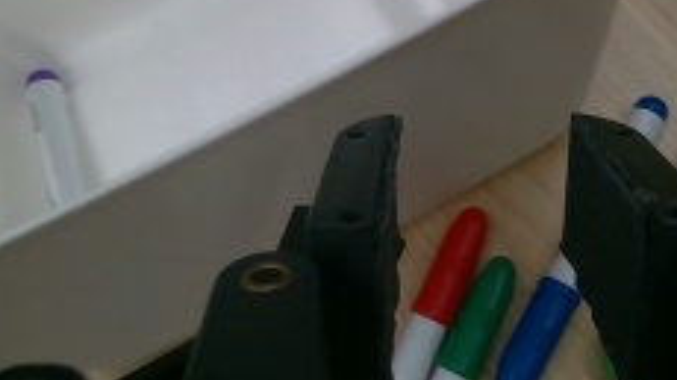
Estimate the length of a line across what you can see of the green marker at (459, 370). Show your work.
True size: about 1.7 cm
Edges: (436, 359), (479, 379)
Apparent size = sqrt((479 - 436)^2 + (379 - 359)^2) = 47 px
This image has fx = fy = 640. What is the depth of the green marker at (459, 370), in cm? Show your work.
Distance from the camera = focal length * true size / apparent size = 640 * 1.7 / 47 = 23.1 cm
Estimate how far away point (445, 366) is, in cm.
23.3
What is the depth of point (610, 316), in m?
0.08
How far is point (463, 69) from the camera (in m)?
0.16
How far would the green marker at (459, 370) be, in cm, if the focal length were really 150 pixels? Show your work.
Distance from the camera = focal length * true size / apparent size = 150 * 1.7 / 47 = 5.4 cm
